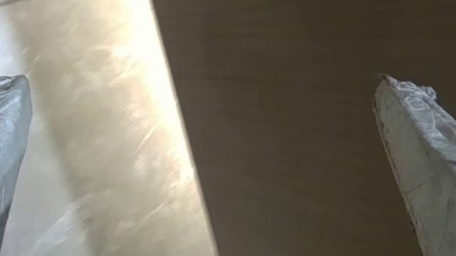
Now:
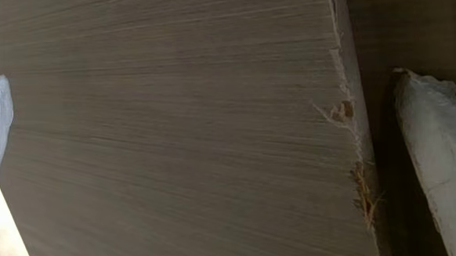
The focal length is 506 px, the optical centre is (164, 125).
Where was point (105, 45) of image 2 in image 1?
[314, 25]
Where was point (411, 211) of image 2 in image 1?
out of view
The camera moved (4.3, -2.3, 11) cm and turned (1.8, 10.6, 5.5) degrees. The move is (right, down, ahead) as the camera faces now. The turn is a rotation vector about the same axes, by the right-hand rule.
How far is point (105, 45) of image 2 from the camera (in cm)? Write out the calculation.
Same point in image 1: (314, 25)
Lens distortion: small
With the camera's turn undone = (314, 25) rotated by (-1.8, -10.6, -5.5) degrees = (207, 36)
Shift in x = 207 − 105 = 102 px
Pixels from centre = 207 − 164 = 43 px
Depth = (focal length × move right − pixels from centre × move ahead) / shift = (506 × 4.3 − 43 × 11) / 102 = (2175.8 − 473) / 102 = 1702.8 / 102 = 16.7 cm
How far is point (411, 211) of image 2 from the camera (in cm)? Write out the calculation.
Same point in image 1: out of view, so can't triangulate
Depth by eye ≈ 11.7 cm
